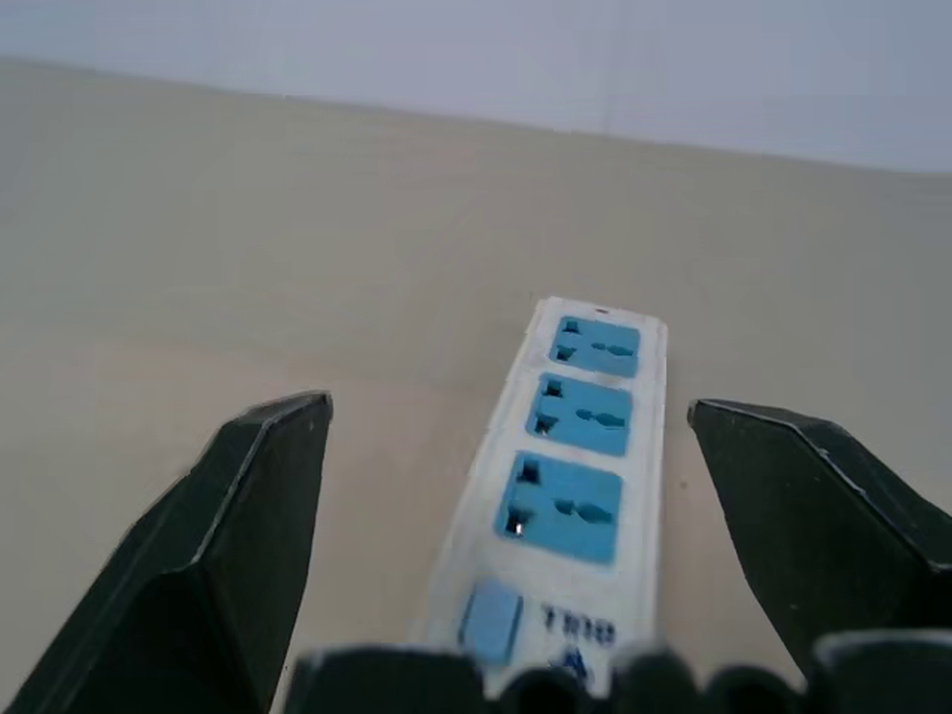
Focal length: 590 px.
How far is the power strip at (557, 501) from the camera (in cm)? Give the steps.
Real size ~ 5.5 cm
Opposite edges: (470, 470), (658, 538)
Size in the image = sqrt((658 - 470)**2 + (538 - 470)**2) = 200 px
Distance = focal length * real size / size in the image = 590 * 5.5 / 200 = 16.2 cm
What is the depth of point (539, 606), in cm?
14.1
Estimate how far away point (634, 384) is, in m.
0.209
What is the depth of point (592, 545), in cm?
15.6
